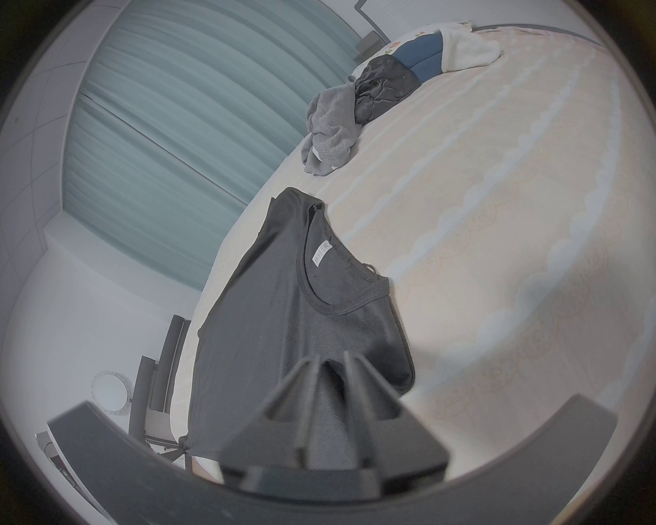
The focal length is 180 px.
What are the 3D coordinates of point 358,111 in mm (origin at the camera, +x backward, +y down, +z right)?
(-320, -337, 69)

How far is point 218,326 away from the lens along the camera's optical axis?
0.386 metres

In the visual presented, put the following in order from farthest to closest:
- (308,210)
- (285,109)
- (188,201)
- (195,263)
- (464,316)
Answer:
(195,263), (188,201), (285,109), (308,210), (464,316)

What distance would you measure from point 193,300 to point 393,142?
2.838m

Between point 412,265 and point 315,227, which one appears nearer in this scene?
point 412,265

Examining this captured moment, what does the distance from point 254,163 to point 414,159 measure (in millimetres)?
1535

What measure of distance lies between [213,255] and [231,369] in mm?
2117

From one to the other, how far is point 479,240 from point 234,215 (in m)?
1.909

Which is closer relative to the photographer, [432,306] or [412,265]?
[432,306]

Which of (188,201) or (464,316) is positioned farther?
(188,201)

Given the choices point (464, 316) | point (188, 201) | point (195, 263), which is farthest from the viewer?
point (195, 263)

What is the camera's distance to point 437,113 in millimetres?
179

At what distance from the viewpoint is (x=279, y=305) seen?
8.79 inches

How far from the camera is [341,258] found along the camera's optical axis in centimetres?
18.3

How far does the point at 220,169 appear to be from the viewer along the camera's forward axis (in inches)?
51.16

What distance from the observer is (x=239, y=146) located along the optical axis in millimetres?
1201

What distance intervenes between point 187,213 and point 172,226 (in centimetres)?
31.7

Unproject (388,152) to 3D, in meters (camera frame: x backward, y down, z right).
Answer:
(-0.220, -0.157, 0.086)

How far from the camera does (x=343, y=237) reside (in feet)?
0.666

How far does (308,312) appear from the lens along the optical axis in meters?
0.179

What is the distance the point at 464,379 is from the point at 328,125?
386mm

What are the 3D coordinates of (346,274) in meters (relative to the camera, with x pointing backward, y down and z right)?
(-0.169, 0.012, 0.018)

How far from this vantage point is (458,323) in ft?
0.283
